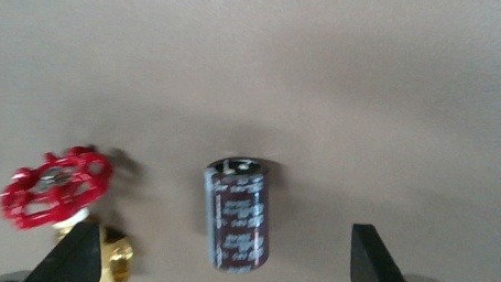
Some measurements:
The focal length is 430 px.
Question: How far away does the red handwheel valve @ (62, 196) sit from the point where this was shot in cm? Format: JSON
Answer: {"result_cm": 19.0}

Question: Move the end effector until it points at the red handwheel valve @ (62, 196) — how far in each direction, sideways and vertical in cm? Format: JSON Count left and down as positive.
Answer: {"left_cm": 7.5, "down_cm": -1.0}

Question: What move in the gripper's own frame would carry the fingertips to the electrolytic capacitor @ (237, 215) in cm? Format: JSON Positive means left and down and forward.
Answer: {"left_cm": -0.3, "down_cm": -0.1, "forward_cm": 2.9}

